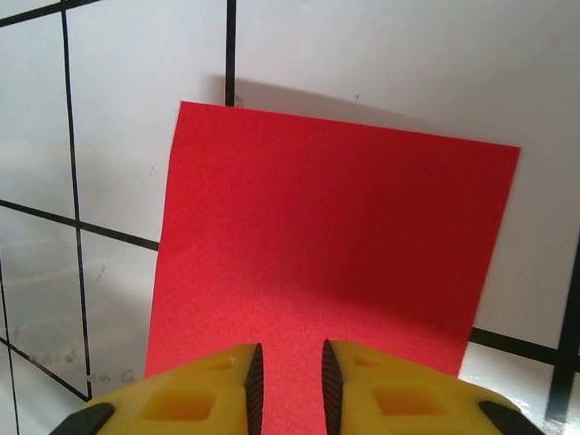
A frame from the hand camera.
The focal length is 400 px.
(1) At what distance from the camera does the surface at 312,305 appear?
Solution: Approx. 4.7 inches
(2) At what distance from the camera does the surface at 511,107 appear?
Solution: Approx. 3.4 inches
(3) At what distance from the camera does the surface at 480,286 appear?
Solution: Approx. 3.8 inches
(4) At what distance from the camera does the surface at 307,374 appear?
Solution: Approx. 4.9 inches
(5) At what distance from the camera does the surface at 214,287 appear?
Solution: Approx. 5.3 inches
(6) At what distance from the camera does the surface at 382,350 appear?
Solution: Approx. 4.3 inches
